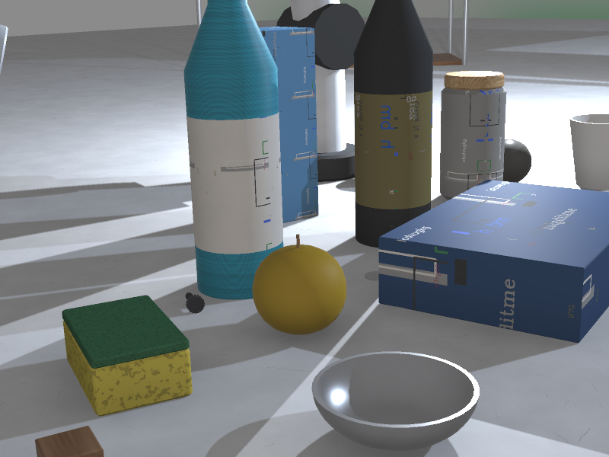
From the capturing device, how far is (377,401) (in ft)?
1.697

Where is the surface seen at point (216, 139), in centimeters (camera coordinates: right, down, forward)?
(-6.9, -7.1, 67.0)

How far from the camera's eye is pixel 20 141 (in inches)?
58.57

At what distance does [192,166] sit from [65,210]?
368 mm

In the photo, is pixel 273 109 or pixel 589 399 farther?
pixel 273 109

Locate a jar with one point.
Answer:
(471, 130)

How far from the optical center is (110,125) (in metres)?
1.637

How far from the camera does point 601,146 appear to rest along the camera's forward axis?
3.332 feet

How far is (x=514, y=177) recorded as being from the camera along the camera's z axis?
3.461 ft

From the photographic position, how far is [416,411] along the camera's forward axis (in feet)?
1.658

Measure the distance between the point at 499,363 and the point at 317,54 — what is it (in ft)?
1.946

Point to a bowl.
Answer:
(395, 399)

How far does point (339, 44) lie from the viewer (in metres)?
1.082

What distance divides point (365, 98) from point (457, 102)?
0.197 metres

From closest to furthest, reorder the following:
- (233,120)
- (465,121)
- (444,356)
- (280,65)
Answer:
(444,356)
(233,120)
(280,65)
(465,121)

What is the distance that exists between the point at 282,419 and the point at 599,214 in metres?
0.360

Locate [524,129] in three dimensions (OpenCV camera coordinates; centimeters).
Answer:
(38.3, -17.2, 147.2)

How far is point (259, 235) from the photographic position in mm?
695

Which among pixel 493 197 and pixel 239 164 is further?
pixel 493 197
